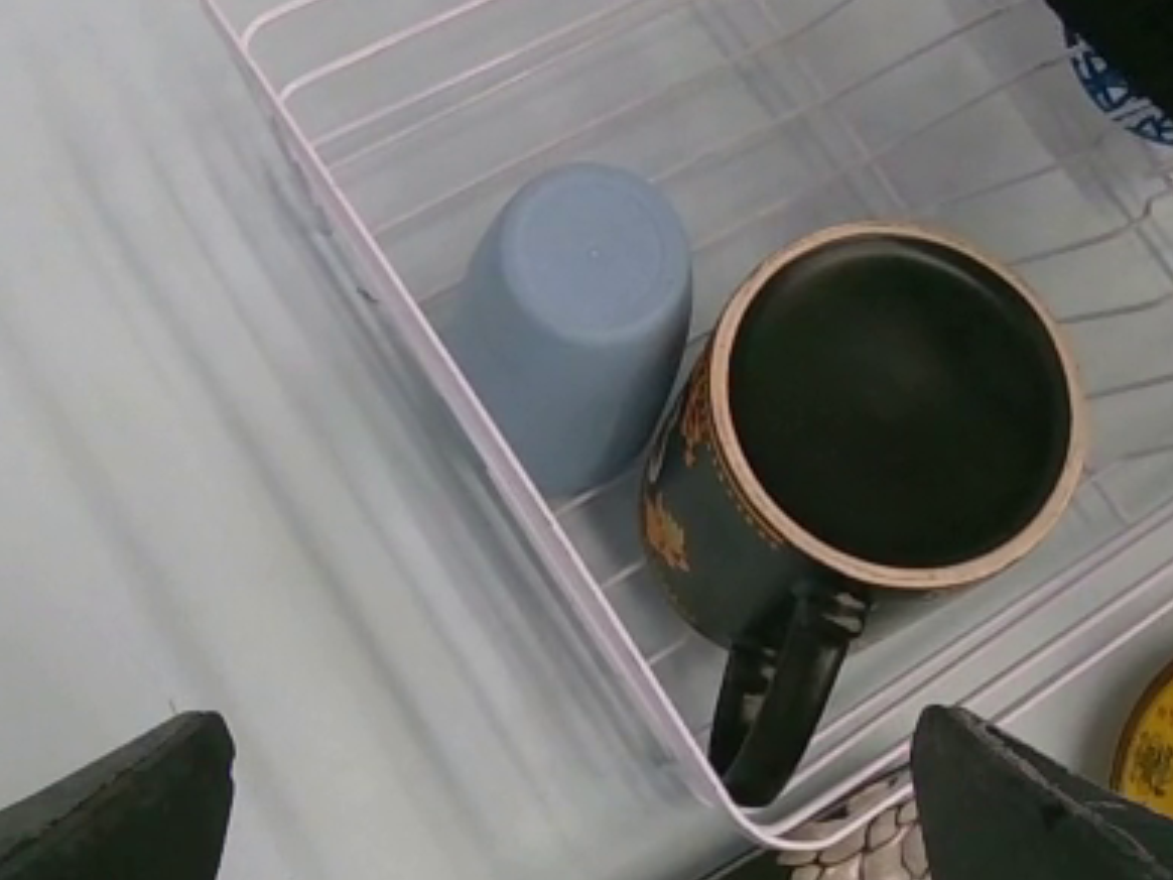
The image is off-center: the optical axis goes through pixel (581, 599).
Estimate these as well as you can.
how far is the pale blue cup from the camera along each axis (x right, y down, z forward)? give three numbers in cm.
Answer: (-0.2, -7.7, 30.5)
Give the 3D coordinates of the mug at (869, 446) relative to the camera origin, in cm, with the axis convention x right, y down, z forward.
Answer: (7.5, -4.0, 30.6)
